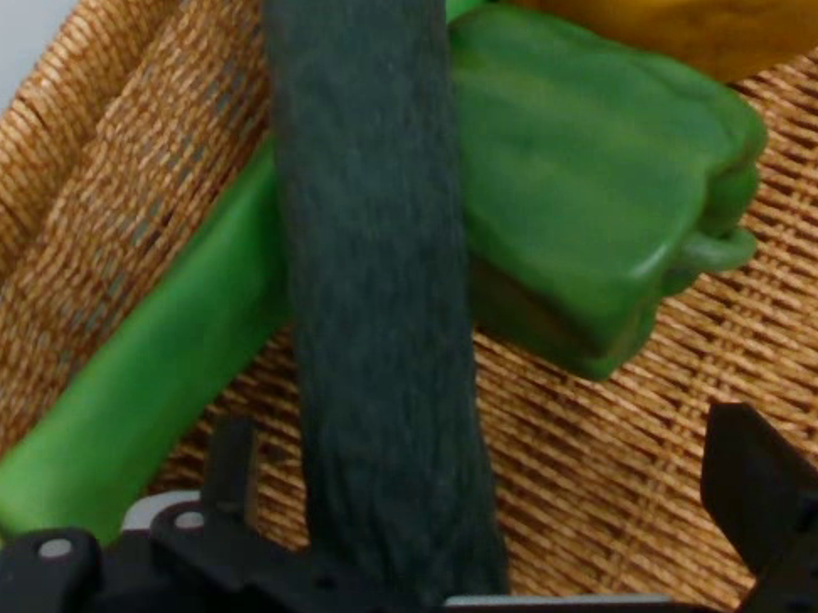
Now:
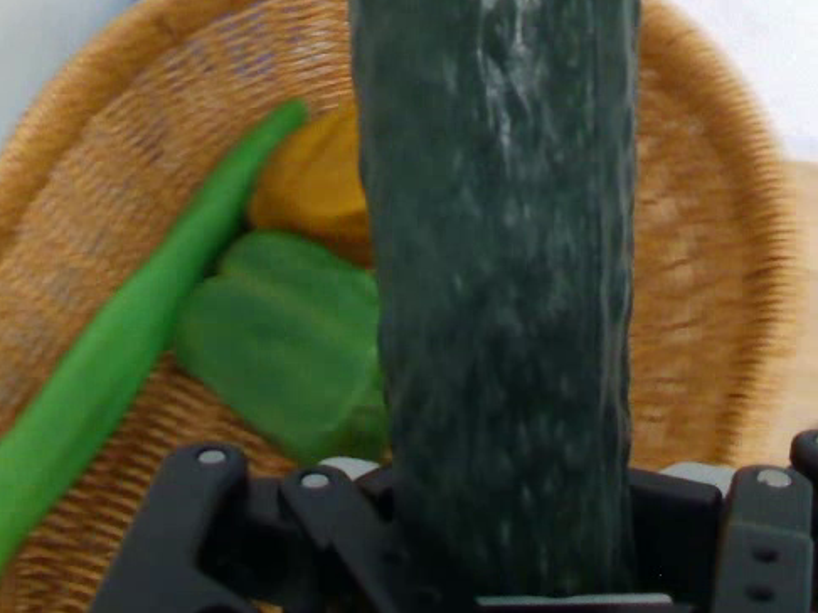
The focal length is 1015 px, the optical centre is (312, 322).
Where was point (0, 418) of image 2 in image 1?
[139, 264]
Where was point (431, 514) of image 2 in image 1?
moved
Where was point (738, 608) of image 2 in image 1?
on the gripper
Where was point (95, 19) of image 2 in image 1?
out of view
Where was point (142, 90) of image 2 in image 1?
out of view
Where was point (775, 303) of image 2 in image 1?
out of view
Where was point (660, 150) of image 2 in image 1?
out of view
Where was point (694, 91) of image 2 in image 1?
out of view
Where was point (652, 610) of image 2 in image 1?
on the gripper
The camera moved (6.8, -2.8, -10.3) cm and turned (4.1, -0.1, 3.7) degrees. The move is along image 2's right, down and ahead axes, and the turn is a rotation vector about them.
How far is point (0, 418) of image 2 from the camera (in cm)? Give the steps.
Match in image 1: (139, 264)
Lens distortion: small
Corrected for the turn = (139, 264) rotated by (-4.1, 0.1, -3.7) degrees = (140, 348)
Parallax in x = 140 − 0 = 140 px
Pixels from centre = 140 − 312 = -172 px
Depth = (focal length × move right − pixels from centre × move ahead) ÷ parallax = (1015 × 6.8 − (-172) × (-10.3)) ÷ 140 = (6902 − 1771.6) ÷ 140 = 5130.4 ÷ 140 = 36.6 cm
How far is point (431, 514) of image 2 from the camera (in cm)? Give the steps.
Match in image 1: it moved, so can't triangulate
Depth by eye ≈ 12.9 cm
